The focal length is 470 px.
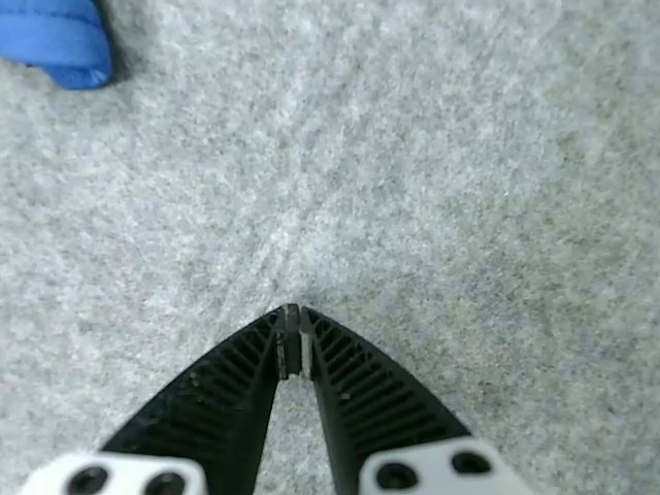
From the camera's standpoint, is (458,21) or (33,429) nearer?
(458,21)

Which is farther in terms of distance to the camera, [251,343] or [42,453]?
[42,453]

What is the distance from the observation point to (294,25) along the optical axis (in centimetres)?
11.7

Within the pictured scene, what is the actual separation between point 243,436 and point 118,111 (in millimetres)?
87

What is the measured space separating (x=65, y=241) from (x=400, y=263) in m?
0.091

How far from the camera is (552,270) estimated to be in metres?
0.123

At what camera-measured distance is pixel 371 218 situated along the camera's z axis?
123 millimetres

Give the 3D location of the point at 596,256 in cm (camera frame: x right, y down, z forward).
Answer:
(7.2, 0.4, 12.2)

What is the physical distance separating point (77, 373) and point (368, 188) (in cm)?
9.7

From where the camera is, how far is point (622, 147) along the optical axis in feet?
0.385

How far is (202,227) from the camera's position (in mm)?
125

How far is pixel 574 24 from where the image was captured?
11.3 centimetres

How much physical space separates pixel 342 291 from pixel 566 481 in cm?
8.2

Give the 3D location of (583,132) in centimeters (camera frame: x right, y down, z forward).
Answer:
(6.6, -2.7, 11.7)

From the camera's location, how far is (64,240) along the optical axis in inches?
5.05

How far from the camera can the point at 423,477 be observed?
0.233 feet

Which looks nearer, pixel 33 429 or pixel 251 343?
pixel 251 343

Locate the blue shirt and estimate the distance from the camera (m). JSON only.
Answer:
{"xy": [52, 42], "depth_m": 0.100}
